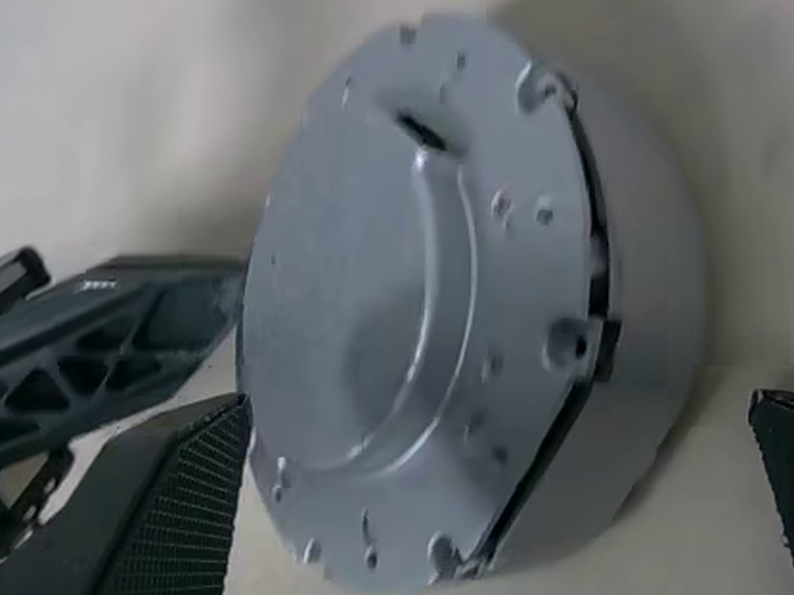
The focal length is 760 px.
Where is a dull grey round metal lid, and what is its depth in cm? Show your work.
Location: (419, 259)
Edge pixels: (404, 587), (426, 20)
Span in pixels = √((426 - 404)² + (587 - 20)²) = 567 px
True span ≈ 8.3 cm
Depth = focal length · true span / span in pixels = 760 · 8.3 / 567 = 11.1 cm
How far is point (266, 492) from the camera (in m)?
0.132
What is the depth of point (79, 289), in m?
0.147
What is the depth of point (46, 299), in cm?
14.8
